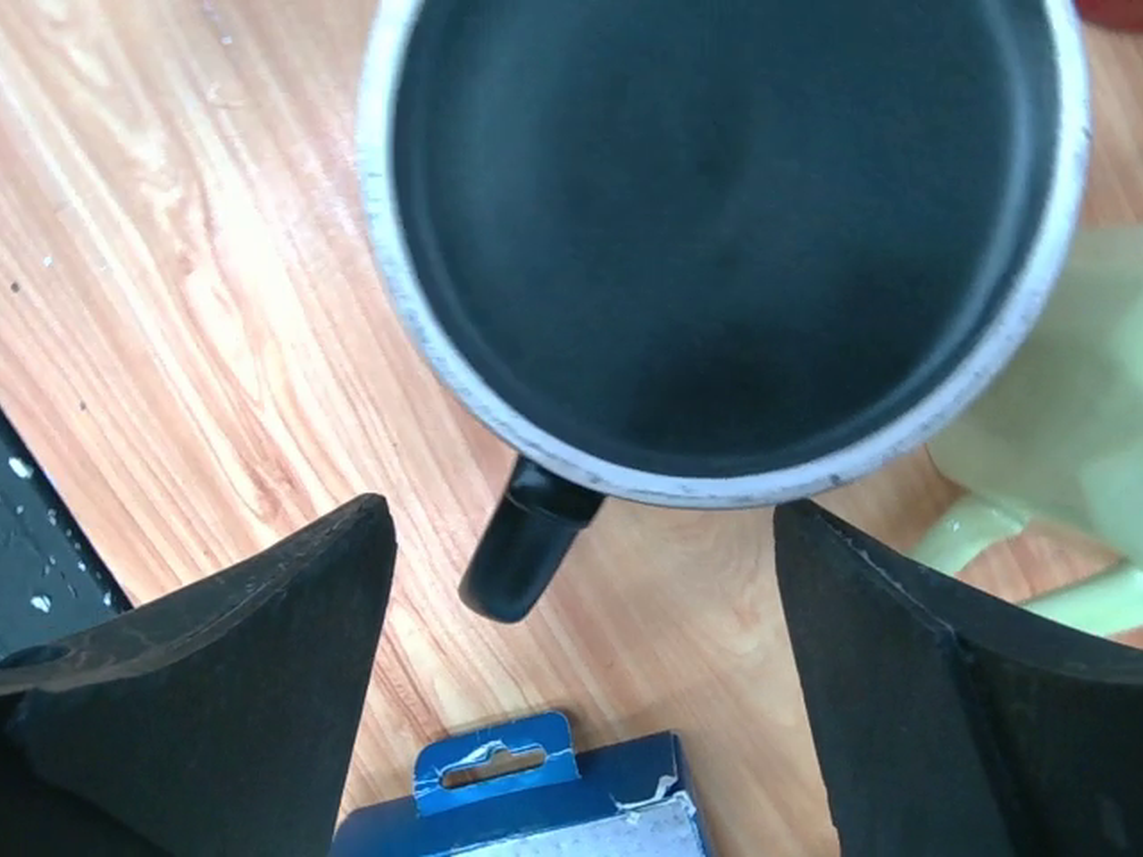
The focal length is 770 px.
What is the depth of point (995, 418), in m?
0.174
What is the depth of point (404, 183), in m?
0.108
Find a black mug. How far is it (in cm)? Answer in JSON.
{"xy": [725, 232], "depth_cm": 10.9}
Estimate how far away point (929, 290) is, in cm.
10.7
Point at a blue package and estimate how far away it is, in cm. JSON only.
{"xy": [534, 804], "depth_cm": 22.4}
